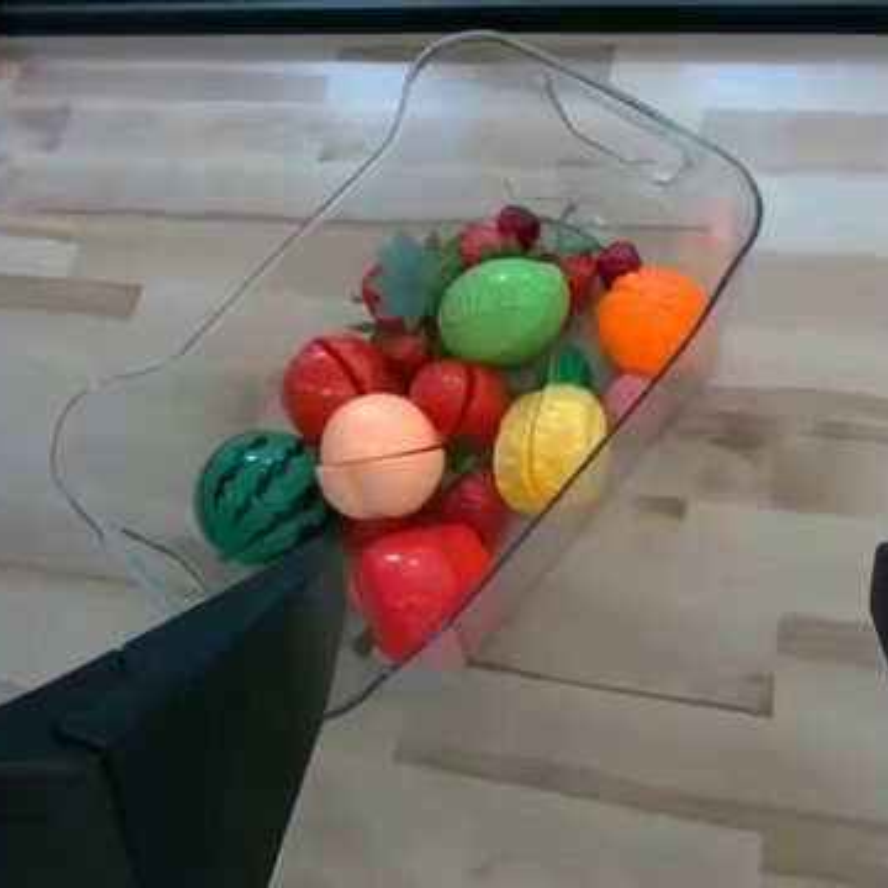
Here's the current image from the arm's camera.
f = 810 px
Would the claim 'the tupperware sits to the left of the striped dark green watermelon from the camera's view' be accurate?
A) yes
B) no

B) no

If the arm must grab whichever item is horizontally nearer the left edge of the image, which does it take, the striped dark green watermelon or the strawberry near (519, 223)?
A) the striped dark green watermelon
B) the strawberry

A) the striped dark green watermelon

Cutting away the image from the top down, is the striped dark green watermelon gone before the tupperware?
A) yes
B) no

B) no

